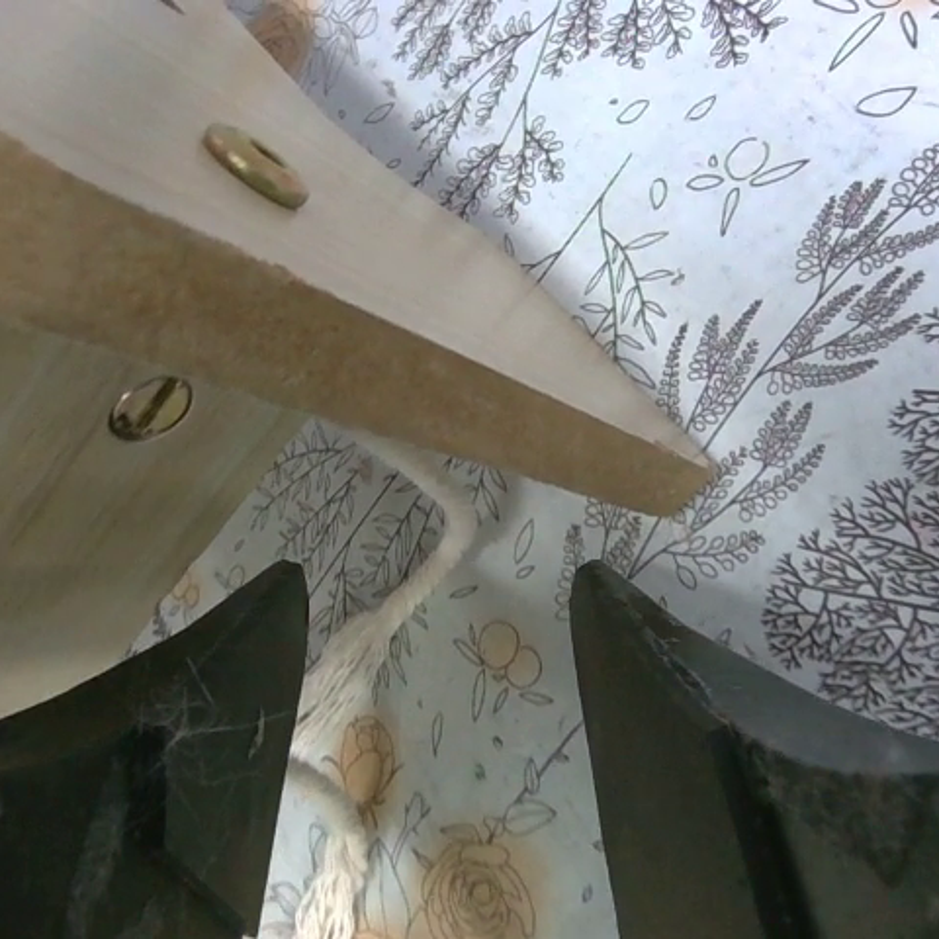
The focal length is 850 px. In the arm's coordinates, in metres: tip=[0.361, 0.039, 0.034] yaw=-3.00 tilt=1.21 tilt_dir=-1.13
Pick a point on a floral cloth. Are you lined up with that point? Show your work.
Floral cloth: pixel (887, 214)
Where the gripper would land, going straight down: (437, 583)
Gap right in the image: about 0.073 m
Gap up in the image: about 0.060 m
Image right, in the arm's axes = (cos(yaw), sin(yaw)) = (cos(-3.00), sin(-3.00)) = (-0.990, -0.141)
Image up, in the arm's axes = (-sin(yaw), cos(yaw)) = (0.141, -0.990)
Move = gap right * image right + gap up * image up = 0.073 * (-0.990, -0.141) + 0.060 * (0.141, -0.990) = (-0.064, -0.070) m
New position = tip + move = (0.361, 0.039) + (-0.064, -0.070) = (0.297, -0.031) m
Distance to move = sqrt((-0.064)^2 + (-0.070)^2) = 0.095 m
Lined up (within 0.02 m)? 0.095 >= 0.02, so no
